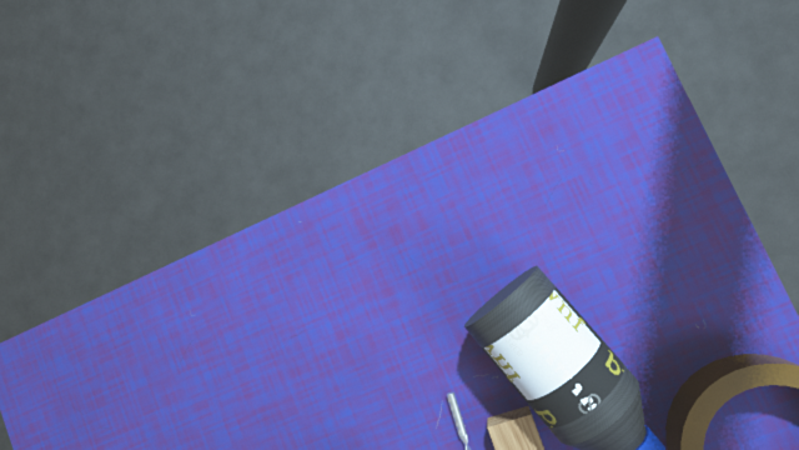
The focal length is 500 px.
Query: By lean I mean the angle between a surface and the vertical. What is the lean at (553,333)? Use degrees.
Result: 69 degrees
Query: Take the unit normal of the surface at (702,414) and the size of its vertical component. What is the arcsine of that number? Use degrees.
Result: 90 degrees
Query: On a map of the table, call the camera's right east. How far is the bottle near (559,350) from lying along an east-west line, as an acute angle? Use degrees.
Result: 50 degrees
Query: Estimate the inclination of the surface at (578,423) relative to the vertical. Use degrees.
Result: 67 degrees
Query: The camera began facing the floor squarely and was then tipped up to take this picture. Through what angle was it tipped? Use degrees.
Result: 10 degrees
